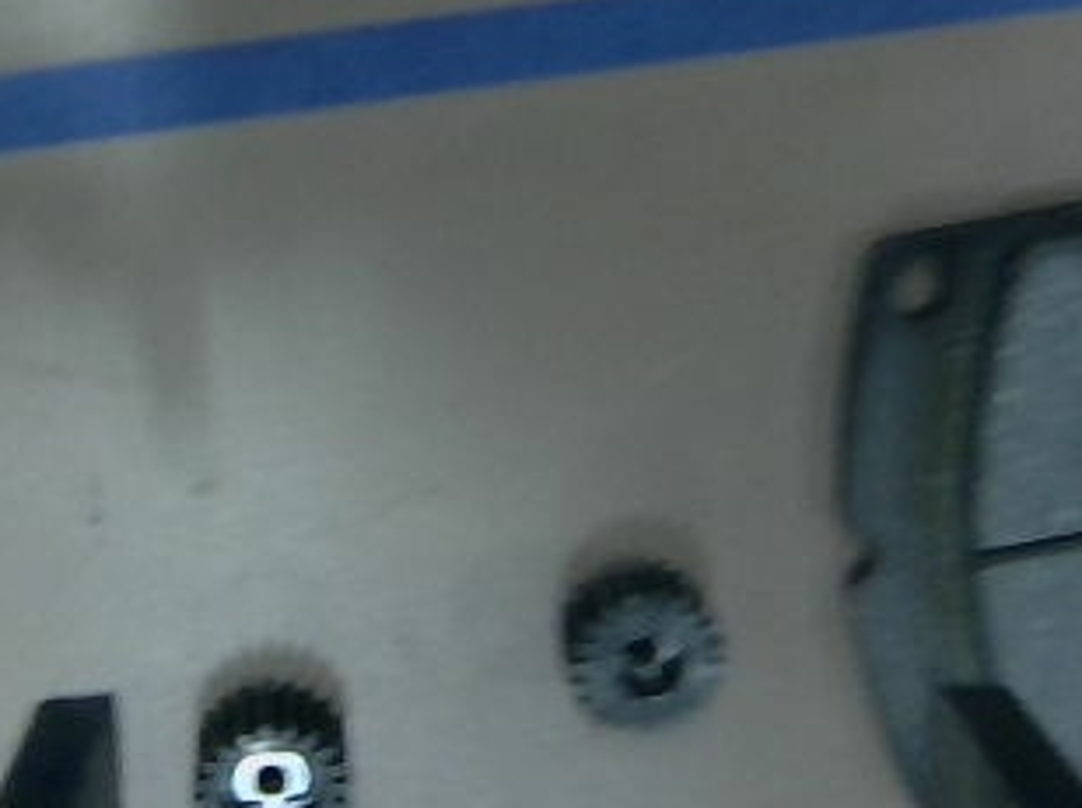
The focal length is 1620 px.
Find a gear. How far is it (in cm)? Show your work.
Location: (642, 645)
Opposite edges: (615, 568), (665, 717)
Span in pixels = sqrt((665 - 615)^2 + (717 - 568)^2) = 157 px
Real span ≈ 2.2 cm
Depth = focal length * real span / span in pixels = 1620 * 2.2 / 157 = 22.7 cm
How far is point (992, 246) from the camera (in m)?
0.21
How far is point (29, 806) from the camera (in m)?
0.13
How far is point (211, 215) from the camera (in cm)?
21.0
